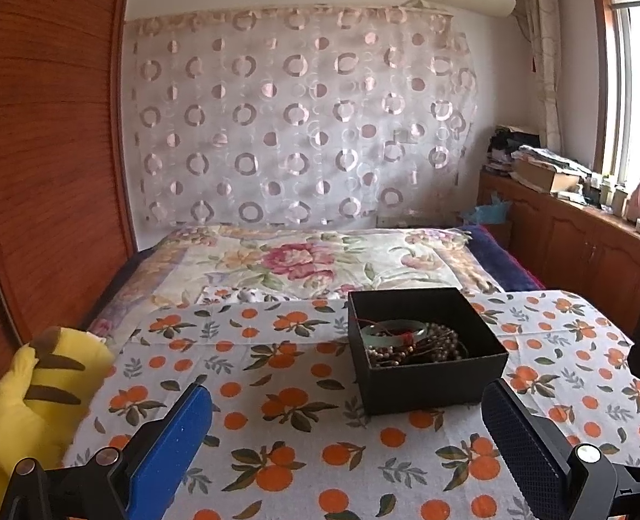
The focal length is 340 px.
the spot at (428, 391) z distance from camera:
25.8 centimeters
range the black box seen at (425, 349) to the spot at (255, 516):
22.1 centimeters
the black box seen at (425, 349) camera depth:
31.4 centimeters
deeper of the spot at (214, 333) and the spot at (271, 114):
The spot at (271, 114)
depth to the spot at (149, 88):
179.2 centimeters
